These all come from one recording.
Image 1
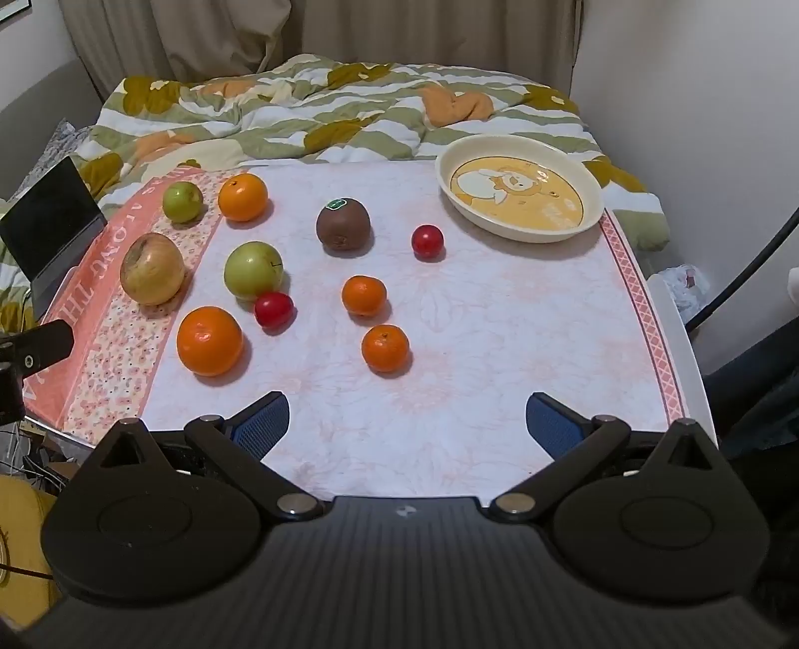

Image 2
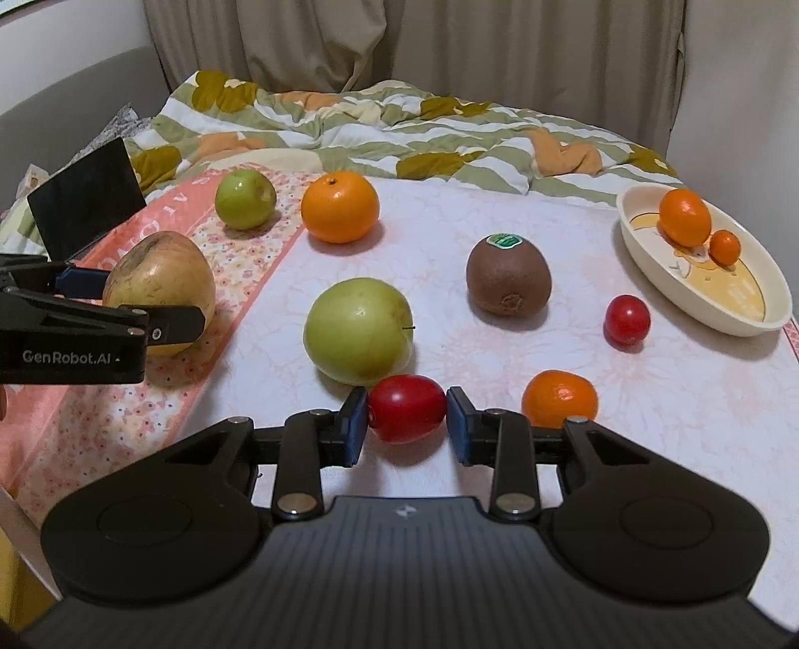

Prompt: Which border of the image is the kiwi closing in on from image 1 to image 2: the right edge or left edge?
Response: right edge

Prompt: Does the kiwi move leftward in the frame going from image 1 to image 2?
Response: no

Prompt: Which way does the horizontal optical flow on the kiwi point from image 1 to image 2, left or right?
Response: right

